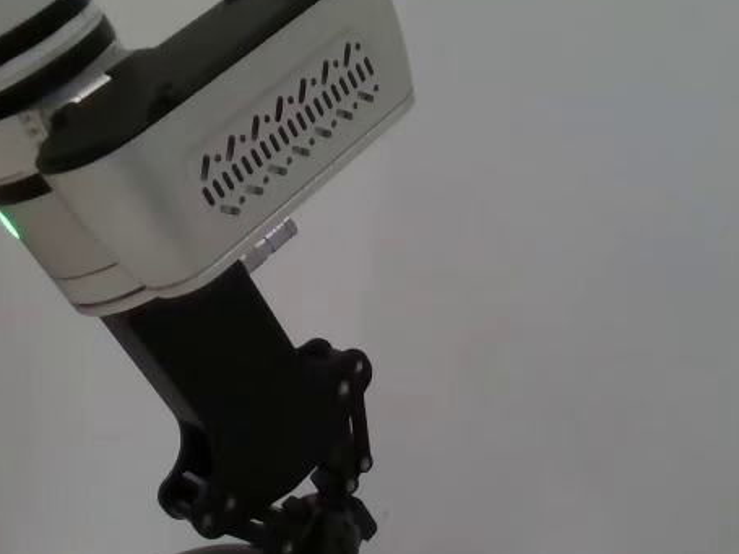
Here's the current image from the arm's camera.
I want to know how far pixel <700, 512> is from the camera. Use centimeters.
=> Estimated at 42.7cm.
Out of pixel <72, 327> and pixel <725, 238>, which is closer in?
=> Pixel <725, 238> is in front.
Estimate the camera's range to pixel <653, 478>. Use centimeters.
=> 44.4cm or so.
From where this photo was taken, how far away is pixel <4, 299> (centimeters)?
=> Depth: 85.3cm.
